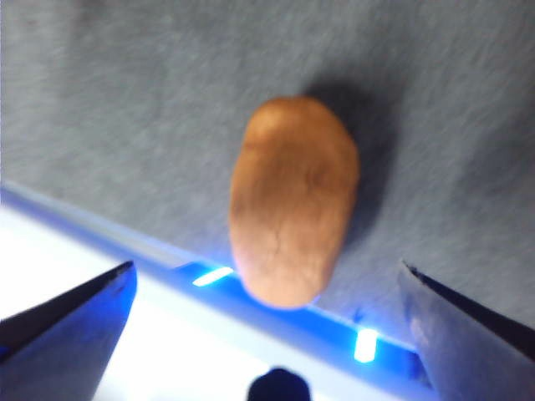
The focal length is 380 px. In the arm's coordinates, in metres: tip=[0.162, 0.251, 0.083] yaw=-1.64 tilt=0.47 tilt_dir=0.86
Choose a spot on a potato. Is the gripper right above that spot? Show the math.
Potato: pixel (294, 201)
Spot straight below the gripper: (296, 255)
Offset right in the image ≈ -0.001 m
Offset up in the image ≈ 0.023 m
Image right, in the arm's axes = (cos(yaw), sin(yaw)) = (cos(-1.64), sin(-1.64)) = (-0.069, -0.998)
Image up, in the arm's axes = (-sin(yaw), cos(yaw)) = (0.998, -0.069)
Move = offset right · image right + offset up · image up = -0.001 · (-0.069, -0.998) + 0.023 · (0.998, -0.069) = (0.023, -0.001) m
Goal = tip + move = (0.162, 0.251) + (0.023, -0.001) = (0.185, 0.250) m
Distance to move = √(0.023² + (-0.001)²) = 0.023 m
Lined up (within 0.02 m)? 0.023 ≥ 0.02, so no
